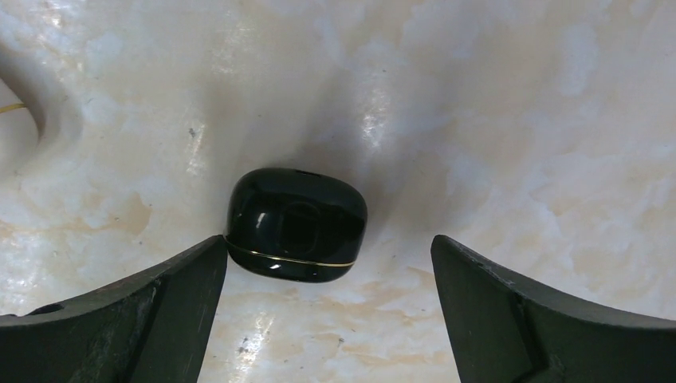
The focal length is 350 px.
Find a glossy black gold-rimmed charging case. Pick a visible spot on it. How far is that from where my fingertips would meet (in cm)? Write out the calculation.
Where the fingertips would meet: at (329, 241), depth: about 14.9 cm
Glossy black gold-rimmed charging case: at (296, 215), depth: about 12.3 cm
Forward = object depth - fingertip depth = 12.3 - 14.9 = -2.6 cm
Right of the fingertips: about -1.1 cm
Down from the fingertips: about -1.3 cm
Straight-line distance = sqrt(forward^2 + right^2 + down^2) = sqrt((-2.6)^2 + (-1.1)^2 + (-1.3)^2) = 3.1 cm
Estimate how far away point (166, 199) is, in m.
0.142
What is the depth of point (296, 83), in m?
0.126
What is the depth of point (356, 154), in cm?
13.9
